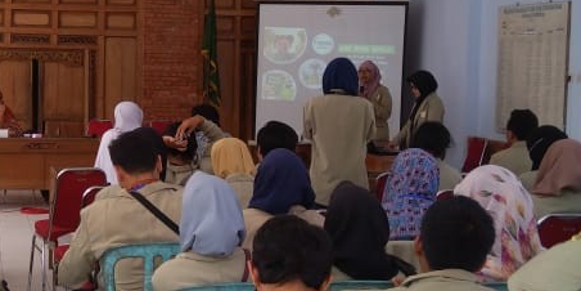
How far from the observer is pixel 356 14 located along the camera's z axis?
10538 millimetres

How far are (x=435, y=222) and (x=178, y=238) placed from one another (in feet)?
4.86

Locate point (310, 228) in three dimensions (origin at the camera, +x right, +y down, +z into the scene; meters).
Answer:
(0.04, 0.19, 2.20)

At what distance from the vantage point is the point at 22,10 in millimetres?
10408

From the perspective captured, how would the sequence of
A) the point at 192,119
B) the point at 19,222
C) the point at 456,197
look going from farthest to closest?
the point at 19,222 → the point at 192,119 → the point at 456,197

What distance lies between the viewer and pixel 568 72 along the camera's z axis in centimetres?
806

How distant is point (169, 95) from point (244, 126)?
1.08 meters

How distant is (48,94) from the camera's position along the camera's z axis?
34.7 feet

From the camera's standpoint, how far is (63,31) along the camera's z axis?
34.7 ft

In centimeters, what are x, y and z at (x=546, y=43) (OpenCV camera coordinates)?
(218, -89, 836)

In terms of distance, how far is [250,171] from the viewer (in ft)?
16.0

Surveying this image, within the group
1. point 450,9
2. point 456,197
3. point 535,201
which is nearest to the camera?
point 456,197

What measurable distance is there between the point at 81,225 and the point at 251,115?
782cm

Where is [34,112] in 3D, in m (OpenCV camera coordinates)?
(-3.03, -0.38, 10.56)

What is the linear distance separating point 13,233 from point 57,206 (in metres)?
2.44

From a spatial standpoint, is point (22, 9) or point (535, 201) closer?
point (535, 201)

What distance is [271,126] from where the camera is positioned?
15.7 ft

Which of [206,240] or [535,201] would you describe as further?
[535,201]

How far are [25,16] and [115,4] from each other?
3.54 ft

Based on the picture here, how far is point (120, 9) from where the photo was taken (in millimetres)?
10747

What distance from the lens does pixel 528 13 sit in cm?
865

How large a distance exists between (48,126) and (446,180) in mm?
6387

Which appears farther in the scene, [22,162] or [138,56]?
[138,56]
